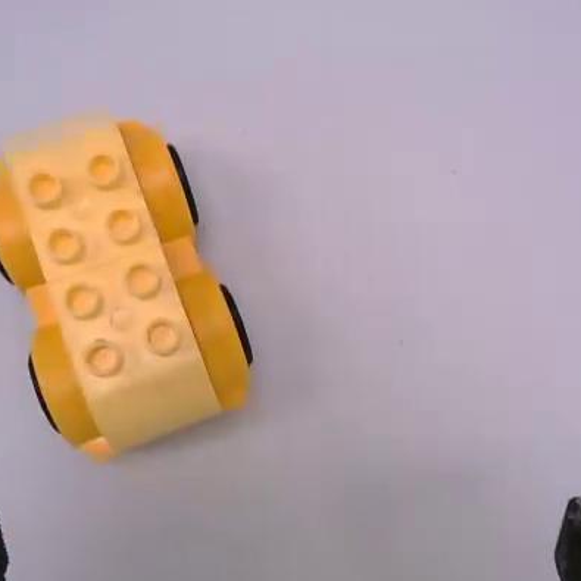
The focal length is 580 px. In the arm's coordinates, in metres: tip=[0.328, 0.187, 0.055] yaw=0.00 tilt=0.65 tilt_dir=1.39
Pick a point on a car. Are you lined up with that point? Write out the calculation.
Car: pixel (214, 334)
Spot straight below the gripper: (243, 485)
Gap right in the image ≈ -0.010 m
Gap up in the image ≈ 0.044 m
Image right, in the arm's axes = (cos(yaw), sin(yaw)) = (cos(0.00), sin(0.00)) = (1.000, 0.000)
Image up, in the arm's axes = (-sin(yaw), cos(yaw)) = (0.000, 1.000)
Move = gap right × image right + gap up × image up = -0.010 × (1.000, 0.000) + 0.044 × (0.000, 1.000) = (-0.010, 0.044) m
Target = tip + move = (0.328, 0.187) + (-0.010, 0.044) = (0.318, 0.231) m
Length of the move = √((-0.010)² + 0.044²) = 0.045 m
Lined up (within 0.02 m)? 0.045 ≥ 0.02, so no
